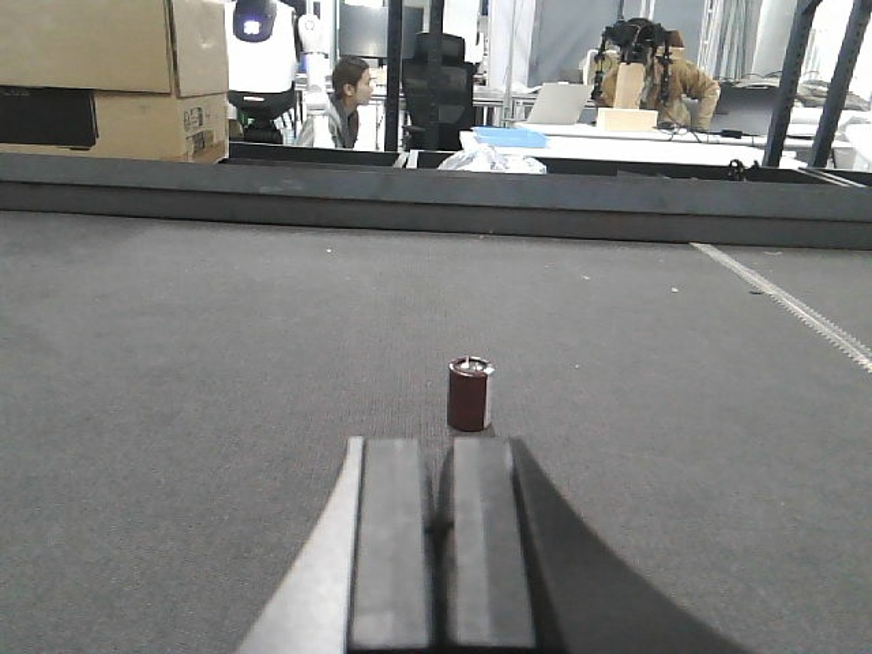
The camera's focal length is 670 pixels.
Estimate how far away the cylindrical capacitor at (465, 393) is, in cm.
44.1
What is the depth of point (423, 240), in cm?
90.3
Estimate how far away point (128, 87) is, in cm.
85.7
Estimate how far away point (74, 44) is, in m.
0.833
